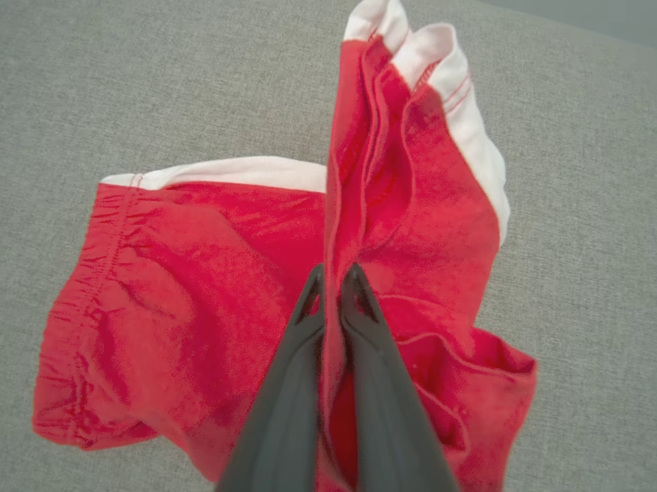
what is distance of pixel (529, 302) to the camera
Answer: About 19.2 cm from the camera.
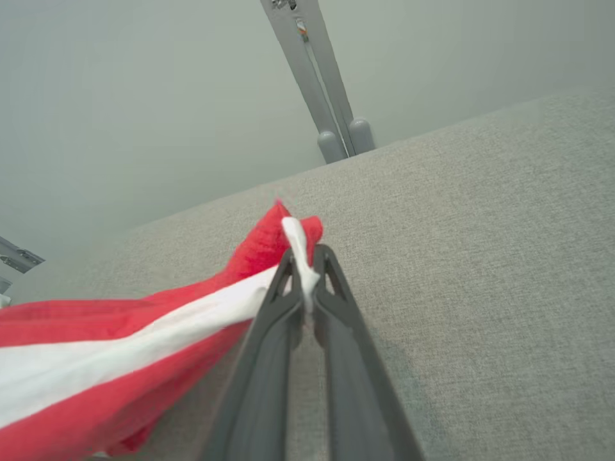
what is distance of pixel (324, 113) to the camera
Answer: About 61.0 cm from the camera.
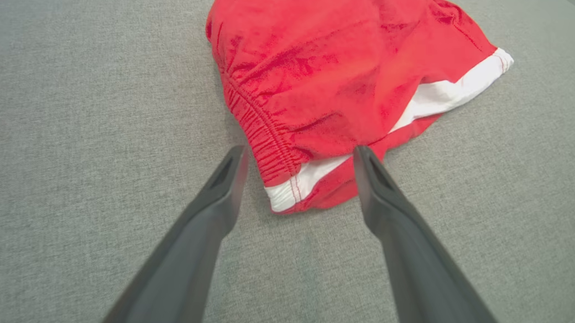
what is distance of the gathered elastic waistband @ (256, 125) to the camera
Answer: About 14.8 cm from the camera.
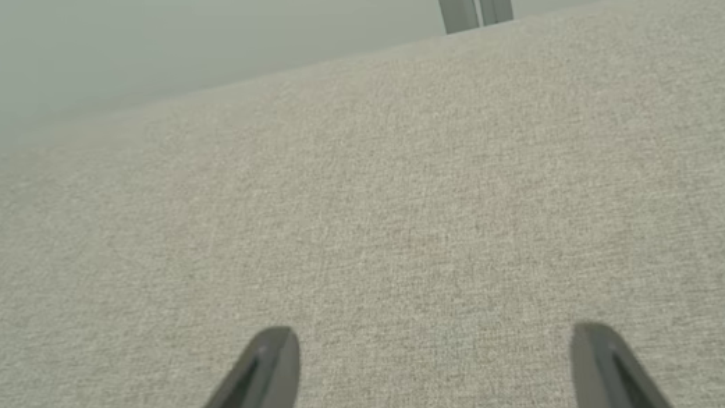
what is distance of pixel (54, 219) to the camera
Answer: About 38.9 cm from the camera.
